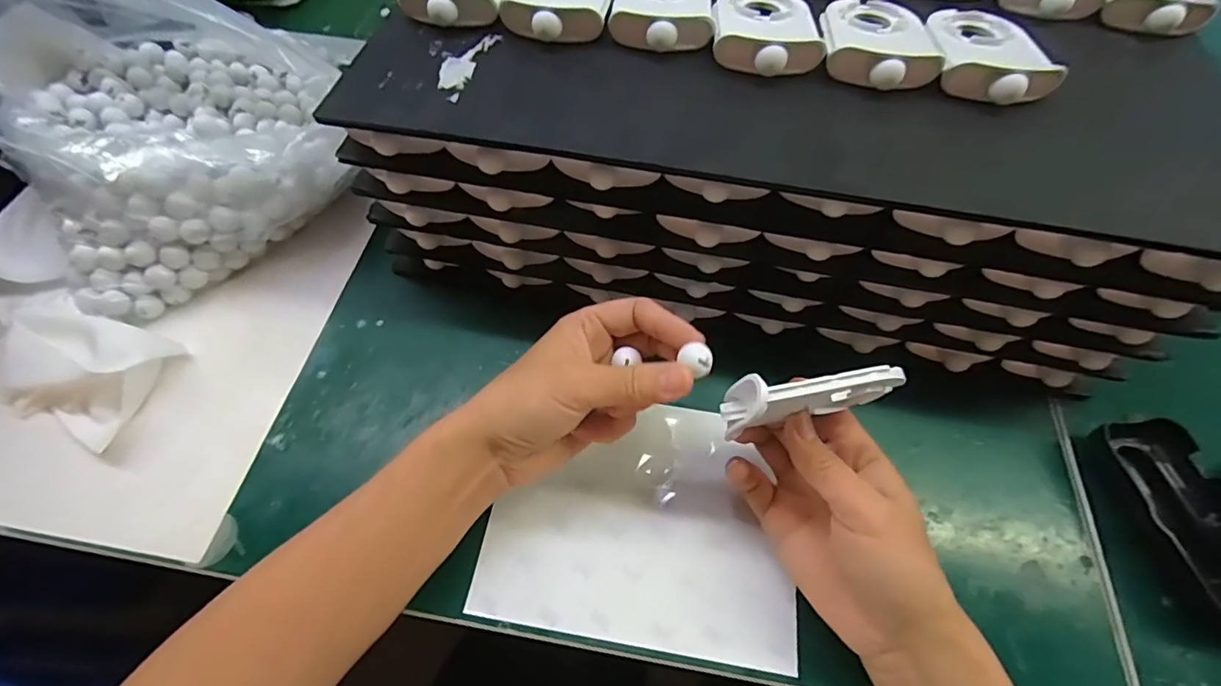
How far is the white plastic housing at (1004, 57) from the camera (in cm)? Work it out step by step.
Edge pixels: (935, 43), (1067, 67)
Actual size: about 7.4 cm
Size in pixels = sqrt((1067 - 935)^2 + (67 - 43)^2) = 134 px
Focal length: about 530 px
Depth = focal length * actual size / size in pixels = 530 * 7.4 / 134 = 29.3 cm
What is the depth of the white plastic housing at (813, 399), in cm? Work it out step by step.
Edge pixels: (721, 417), (902, 368)
Actual size: about 8.6 cm
Size in pixels = sqrt((902 - 721)^2 + (417 - 368)^2) = 188 px
Depth = focal length * actual size / size in pixels = 530 * 8.6 / 188 = 24.2 cm
